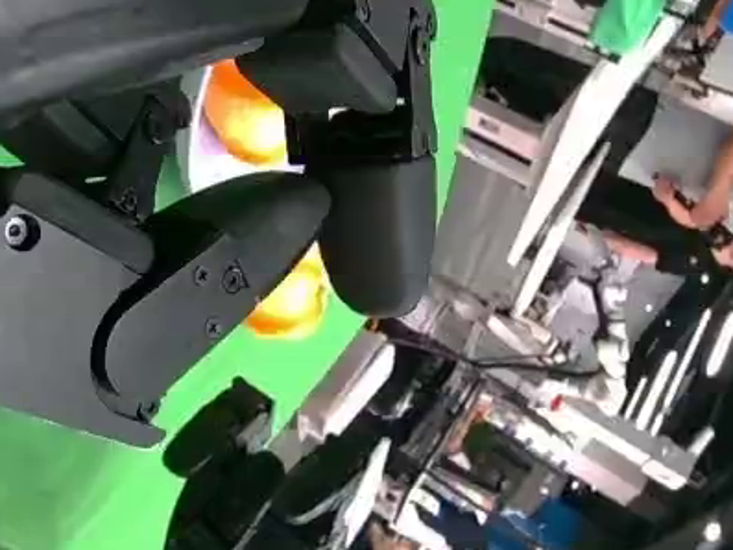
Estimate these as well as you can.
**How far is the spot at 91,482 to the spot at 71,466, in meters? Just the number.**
0.042

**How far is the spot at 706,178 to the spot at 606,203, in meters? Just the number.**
0.537

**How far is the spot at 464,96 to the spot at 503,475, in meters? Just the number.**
3.823

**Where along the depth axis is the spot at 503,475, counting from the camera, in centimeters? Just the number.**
428.7

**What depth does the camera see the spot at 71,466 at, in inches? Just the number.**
16.8

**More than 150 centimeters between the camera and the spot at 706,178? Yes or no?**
Yes.

